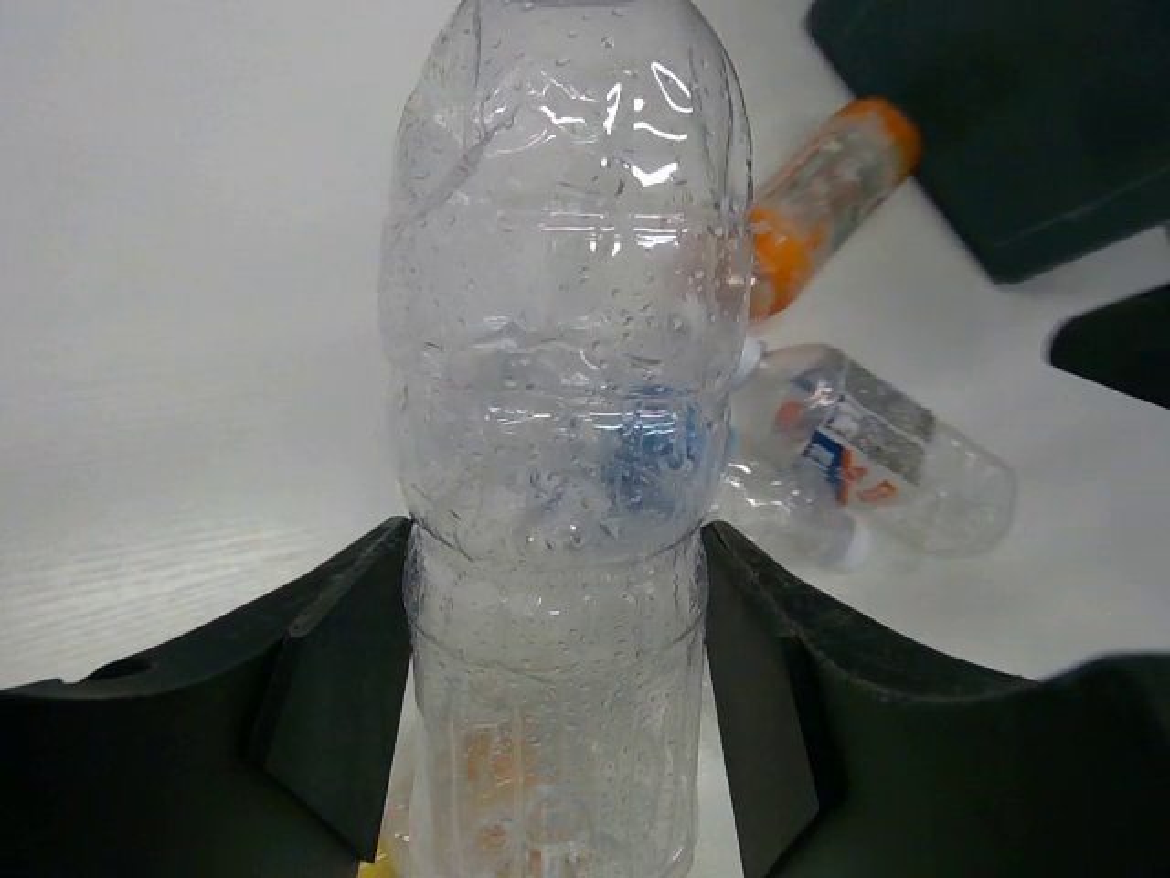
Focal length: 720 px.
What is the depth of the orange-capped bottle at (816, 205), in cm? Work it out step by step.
Actual size ≈ 5.8 cm
Opposite edges: (777, 170), (849, 236)
Size in pixels = √((849 - 777)² + (236 - 170)²) = 98 px
Distance = focal length · actual size / size in pixels = 720 · 5.8 / 98 = 42.6 cm
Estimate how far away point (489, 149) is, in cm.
13.2
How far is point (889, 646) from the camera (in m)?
0.08
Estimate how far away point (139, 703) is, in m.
0.05
